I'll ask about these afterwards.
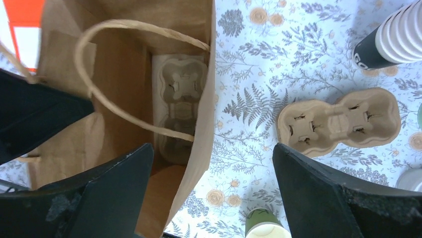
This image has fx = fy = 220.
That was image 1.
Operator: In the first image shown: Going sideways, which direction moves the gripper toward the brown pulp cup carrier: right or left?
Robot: right
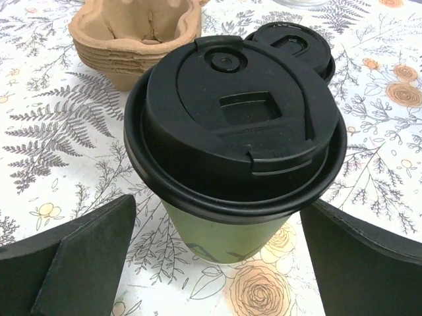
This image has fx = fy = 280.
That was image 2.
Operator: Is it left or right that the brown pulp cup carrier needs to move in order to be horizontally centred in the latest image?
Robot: right
